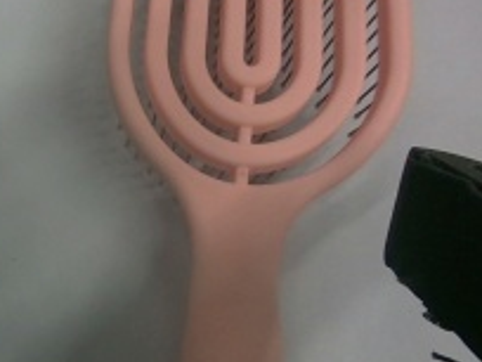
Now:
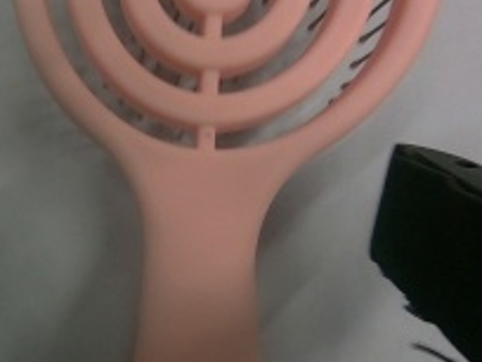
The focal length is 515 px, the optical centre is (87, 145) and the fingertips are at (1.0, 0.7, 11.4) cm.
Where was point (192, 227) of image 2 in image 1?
[231, 242]
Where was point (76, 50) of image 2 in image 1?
[150, 106]
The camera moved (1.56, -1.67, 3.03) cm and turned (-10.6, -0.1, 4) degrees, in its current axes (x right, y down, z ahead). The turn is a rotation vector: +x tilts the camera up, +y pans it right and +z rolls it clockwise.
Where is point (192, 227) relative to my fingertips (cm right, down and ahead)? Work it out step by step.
In image 1: (231, 242)
Lens distortion: small
Without the rotation = (231, 242) rotated by (10.6, 0.1, -4) degrees = (233, 136)
Shift in y = 136 - 227 = -91 px
Pixels from centre = 136 - 145 = -9 px
Depth = (focal length · move down - pixels from centre · move ahead) / shift = (515 · (-1.67) - (-9) · 3.03) / (-91) = (-860.05 - (-27.27)) / (-91) = -832.78 / (-91) = 9.2 cm
Right of the camera = (x - centre x) · depth / focal length = (192 - 87) · 9.2 / 515 = 1.9 cm
Down from the camera = (y - centre y) · depth / focal length = (227 - 145) · 9.2 / 515 = 1.5 cm
Offset = (right, down, depth) - fingertips = (1.9, 1.5, 9.2) - (1.0, 0.7, 11.4) = (0.9, 0.8, -2.2) cm
Between the fingers? yes
